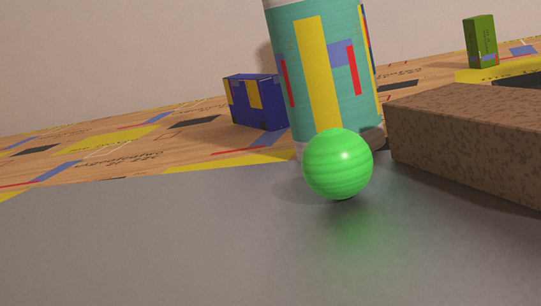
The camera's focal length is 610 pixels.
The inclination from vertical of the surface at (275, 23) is 0 deg.
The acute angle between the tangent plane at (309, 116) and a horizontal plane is 90 deg.
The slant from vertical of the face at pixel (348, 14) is 0 deg.
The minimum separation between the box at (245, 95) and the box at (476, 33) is 20.9 cm.
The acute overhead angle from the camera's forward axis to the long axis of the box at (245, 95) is 21 deg.
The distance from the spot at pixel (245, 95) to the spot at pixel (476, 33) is 23.5 cm.
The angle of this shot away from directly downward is 77 deg.
